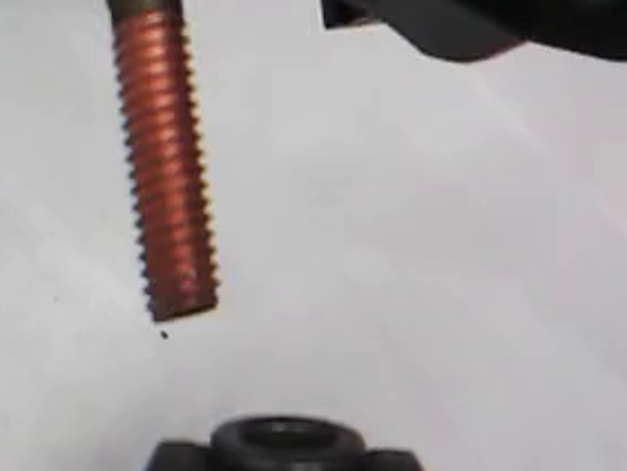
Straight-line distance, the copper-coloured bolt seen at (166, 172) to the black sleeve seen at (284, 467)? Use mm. 38 mm
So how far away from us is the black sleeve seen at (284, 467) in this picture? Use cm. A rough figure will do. 10 cm
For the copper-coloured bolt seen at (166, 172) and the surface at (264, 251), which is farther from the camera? the surface at (264, 251)
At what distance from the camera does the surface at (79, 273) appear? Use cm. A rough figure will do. 42 cm
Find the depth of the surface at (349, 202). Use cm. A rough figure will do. 53 cm
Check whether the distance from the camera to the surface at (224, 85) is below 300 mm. no
